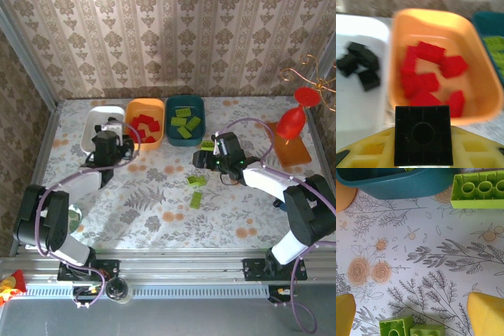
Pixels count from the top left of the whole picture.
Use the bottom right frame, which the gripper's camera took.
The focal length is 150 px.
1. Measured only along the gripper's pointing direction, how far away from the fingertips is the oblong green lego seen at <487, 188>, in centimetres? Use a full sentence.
The oblong green lego seen at <487, 188> lies ahead of the gripper tips, along the gripper axis, by 9.2 cm.
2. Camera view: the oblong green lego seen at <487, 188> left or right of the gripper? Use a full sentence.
Relative to my fingers, the oblong green lego seen at <487, 188> is on my right.
